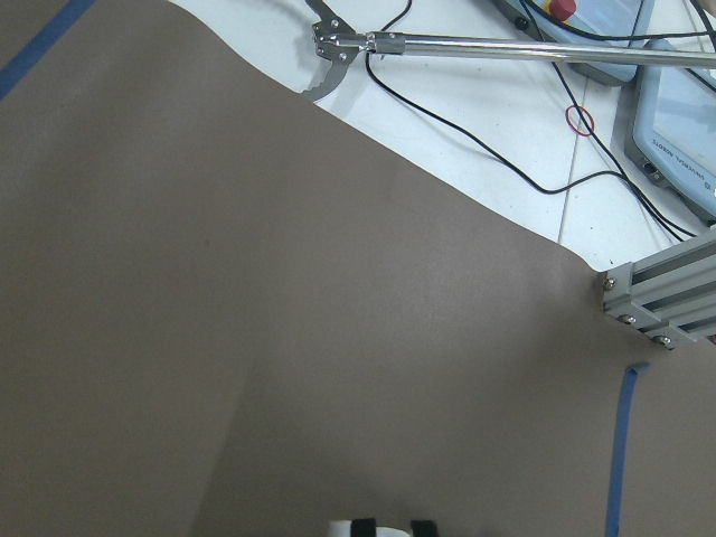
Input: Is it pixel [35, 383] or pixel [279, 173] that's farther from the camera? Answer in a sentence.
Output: I'd go with pixel [279, 173].
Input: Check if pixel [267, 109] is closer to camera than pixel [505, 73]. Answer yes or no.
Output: Yes
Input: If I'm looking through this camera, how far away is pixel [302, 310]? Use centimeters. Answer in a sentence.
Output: I'd say 27.6 cm.
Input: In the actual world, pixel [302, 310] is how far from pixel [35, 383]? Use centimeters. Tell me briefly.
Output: Looks like 12.4 cm.
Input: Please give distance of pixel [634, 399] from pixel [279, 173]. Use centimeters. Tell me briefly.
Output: 27.2 cm
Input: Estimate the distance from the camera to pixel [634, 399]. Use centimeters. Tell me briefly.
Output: Approximately 34.4 cm.
